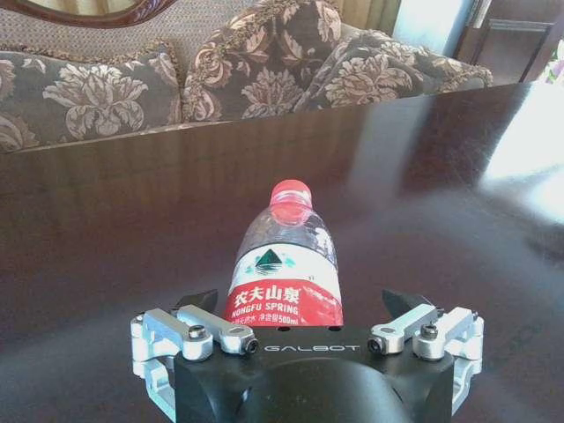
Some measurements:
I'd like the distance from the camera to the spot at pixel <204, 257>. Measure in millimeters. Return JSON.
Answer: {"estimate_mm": 262}
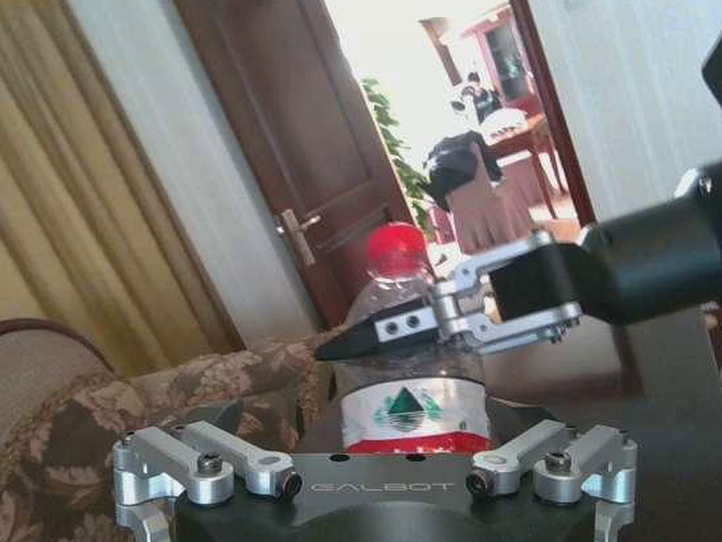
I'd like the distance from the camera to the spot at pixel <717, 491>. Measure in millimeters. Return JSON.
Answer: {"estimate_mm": 376}
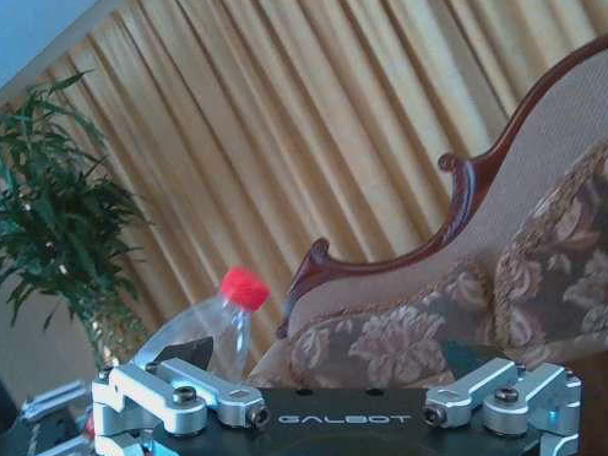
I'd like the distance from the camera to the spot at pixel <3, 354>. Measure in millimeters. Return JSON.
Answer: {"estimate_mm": 2399}
